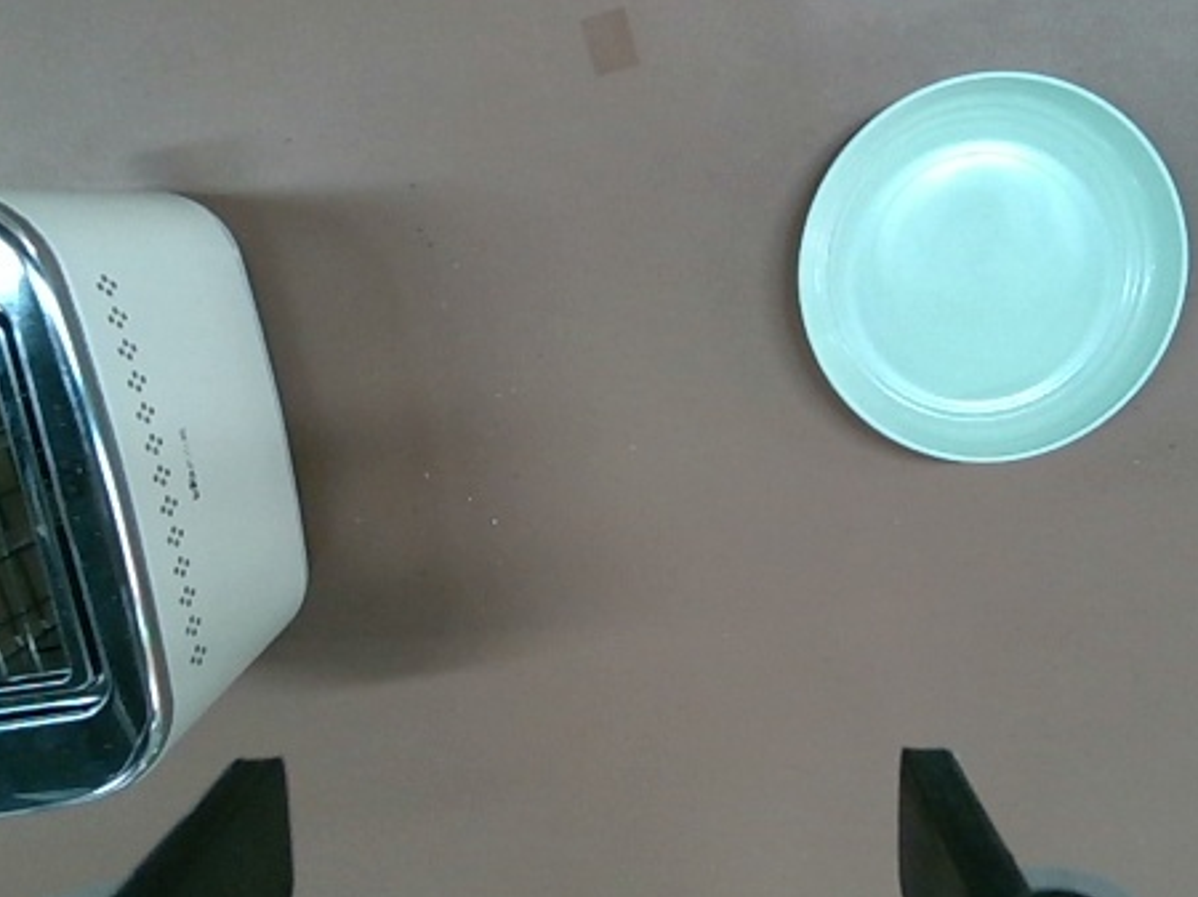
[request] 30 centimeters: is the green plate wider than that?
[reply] no
